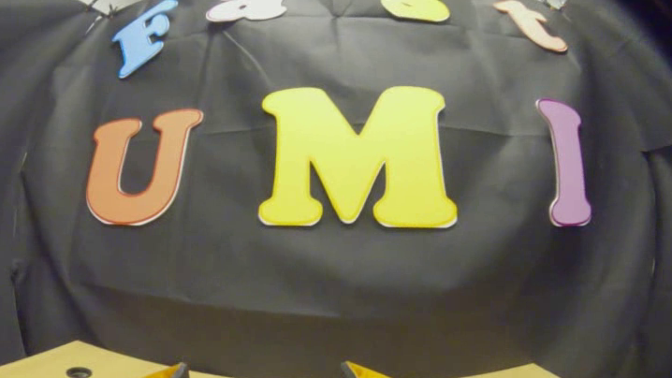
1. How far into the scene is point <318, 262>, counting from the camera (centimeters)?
51.0 cm, roughly.
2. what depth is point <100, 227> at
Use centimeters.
I'd estimate 52.2 cm.
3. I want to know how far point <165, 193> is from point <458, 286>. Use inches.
Somewhere around 24.1 in.
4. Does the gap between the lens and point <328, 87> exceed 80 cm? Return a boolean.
False
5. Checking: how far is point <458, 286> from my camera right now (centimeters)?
Roughly 49.0 cm.
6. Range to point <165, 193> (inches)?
21.6 in from the camera.
